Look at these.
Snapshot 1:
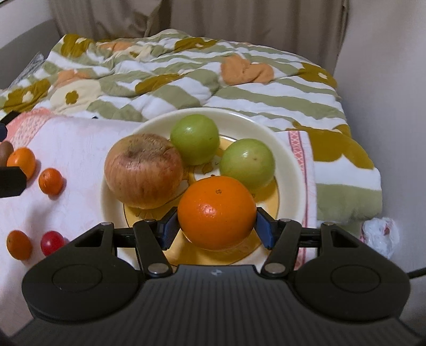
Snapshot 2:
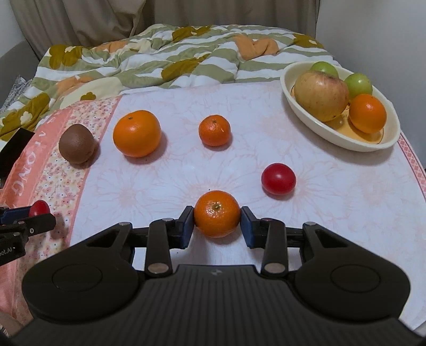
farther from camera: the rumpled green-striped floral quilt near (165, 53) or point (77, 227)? The rumpled green-striped floral quilt near (165, 53)
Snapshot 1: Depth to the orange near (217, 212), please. 11.3 cm
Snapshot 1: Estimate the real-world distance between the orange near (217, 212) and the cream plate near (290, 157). 11.6 cm
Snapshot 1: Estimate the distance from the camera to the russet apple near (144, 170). 14.2 cm
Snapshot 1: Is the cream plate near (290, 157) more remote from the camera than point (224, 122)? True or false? False
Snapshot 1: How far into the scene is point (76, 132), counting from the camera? 26.2 cm
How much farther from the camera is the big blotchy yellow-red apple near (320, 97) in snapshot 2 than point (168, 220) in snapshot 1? 8.0 cm
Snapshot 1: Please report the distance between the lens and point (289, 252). 6.6 cm
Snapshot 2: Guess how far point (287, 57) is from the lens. 70.9 cm
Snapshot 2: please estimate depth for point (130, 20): 94.3 cm
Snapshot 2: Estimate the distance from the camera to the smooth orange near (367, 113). 19.2 cm
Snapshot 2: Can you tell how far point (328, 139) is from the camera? 20.5 cm
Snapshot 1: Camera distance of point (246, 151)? 17.3 cm
